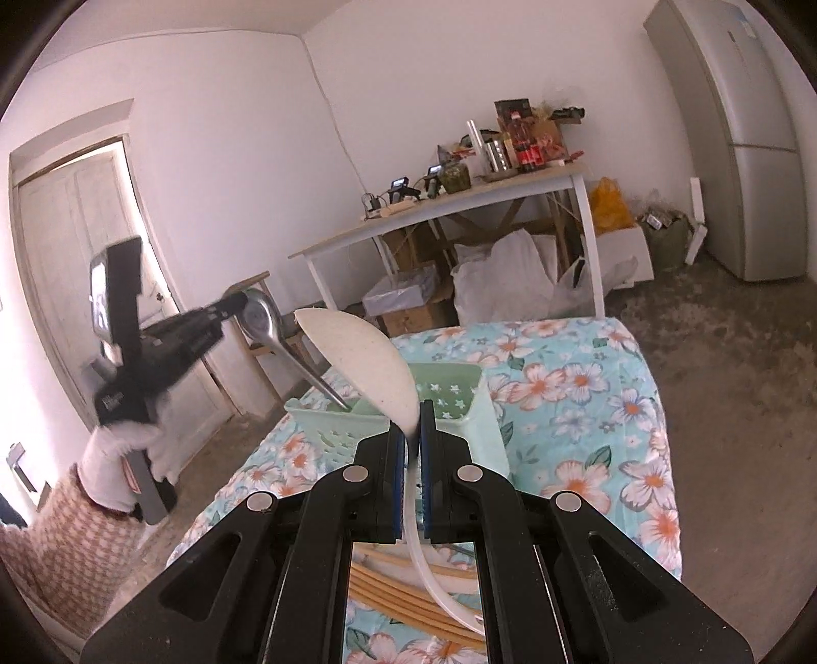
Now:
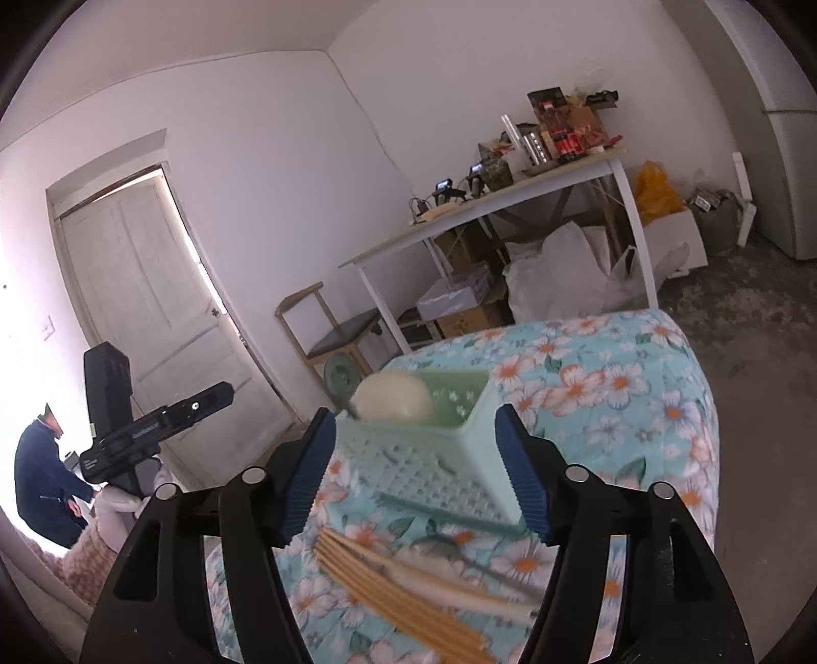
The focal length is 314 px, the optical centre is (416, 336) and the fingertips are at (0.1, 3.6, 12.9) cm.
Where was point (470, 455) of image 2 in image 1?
[472, 444]
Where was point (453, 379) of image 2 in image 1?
[444, 371]
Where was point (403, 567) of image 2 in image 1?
[387, 557]
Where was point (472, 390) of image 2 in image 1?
[457, 383]
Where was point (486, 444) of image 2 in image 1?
[487, 433]
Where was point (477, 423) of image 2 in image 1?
[478, 413]
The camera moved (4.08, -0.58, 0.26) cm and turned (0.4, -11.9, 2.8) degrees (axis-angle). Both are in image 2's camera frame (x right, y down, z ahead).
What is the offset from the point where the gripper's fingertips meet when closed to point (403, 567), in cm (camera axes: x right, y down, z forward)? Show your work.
Same point in image 1: (387, 557)
Lens distortion: significant, but it mostly cancels in the depth
With the camera's turn undone = (387, 557) rotated by (-0.4, 11.9, -2.8) degrees = (464, 561)
Disparity in x = 464 - 403 = 61 px
Pixels from centre = 464 - 416 = 48 px
Depth = (focal length × move right - pixels from centre × move ahead) / disparity = (314 × 4.08 - 48 × 0.26) / 61 = (1281.12 - 12.48) / 61 = 1268.64 / 61 = 20.8 cm
Right of the camera ≈ -1.1 cm
Down from the camera ≈ 19.1 cm
From the fingertips = (right, down, depth) - fingertips = (-1.1, 19.1, 20.8) - (0.1, 3.6, 12.9) = (-1.2, 15.5, 7.9) cm
Between the fingers? no
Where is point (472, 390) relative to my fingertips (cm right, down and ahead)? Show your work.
Same point in image 1: (457, 383)
Lens distortion: small
With the camera's turn undone = (457, 383) rotated by (-0.4, 11.9, -2.8) degrees = (529, 384)
Disparity in x = 529 - 472 = 57 px
Pixels from centre = 529 - 416 = 113 px
Depth = (focal length × move right - pixels from centre × move ahead) / disparity = (314 × 4.08 - 113 × 0.26) / 57 = (1281.12 - 29.38) / 57 = 1251.74 / 57 = 22.0 cm
Right of the camera = (x - centre x) × depth / focal length = (472 - 416) × 22.0 / 314 = 3.9 cm
Down from the camera = (y - centre y) × depth / focal length = (390 - 336) × 22.0 / 314 = 3.8 cm
From the fingertips = (right, down, depth) - fingertips = (3.9, 3.8, 22.0) - (0.1, 3.6, 12.9) = (3.8, 0.2, 9.1) cm
Between the fingers? no
